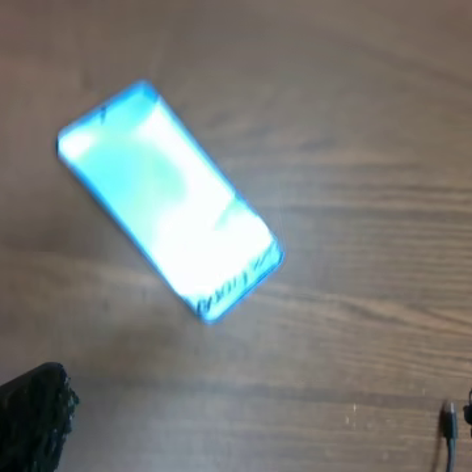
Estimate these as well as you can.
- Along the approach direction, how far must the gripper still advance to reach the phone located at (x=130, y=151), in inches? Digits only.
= 8.2
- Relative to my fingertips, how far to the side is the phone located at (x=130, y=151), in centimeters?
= left: 9.9
